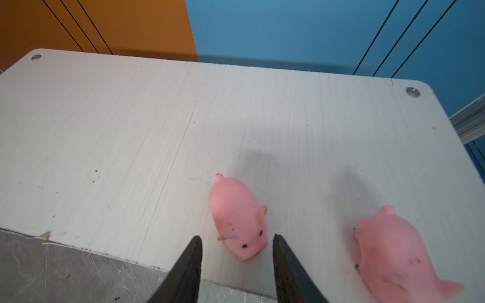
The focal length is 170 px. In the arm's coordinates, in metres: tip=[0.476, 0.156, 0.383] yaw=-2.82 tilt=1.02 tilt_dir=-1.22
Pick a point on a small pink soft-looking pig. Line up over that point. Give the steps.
Small pink soft-looking pig: pixel (396, 270)
Spot straight below the gripper: (234, 243)
Gap right in the picture: about 0.078 m
Gap up in the picture: about -0.012 m
Picture right, in the arm's axes = (cos(yaw), sin(yaw)) = (cos(-2.82), sin(-2.82)) = (-0.949, -0.316)
Picture up, in the arm's axes = (-sin(yaw), cos(yaw)) = (0.316, -0.949)
Move = gap right * picture right + gap up * picture up = 0.078 * (-0.949, -0.316) + (-0.012) * (0.316, -0.949) = (-0.078, -0.013) m
Target = tip + move = (0.476, 0.156) + (-0.078, -0.013) = (0.398, 0.143) m
Distance to move = sqrt((-0.078)^2 + (-0.013)^2) = 0.079 m
Lined up to begin with (within 0.02 m)? 0.079 >= 0.02, so no
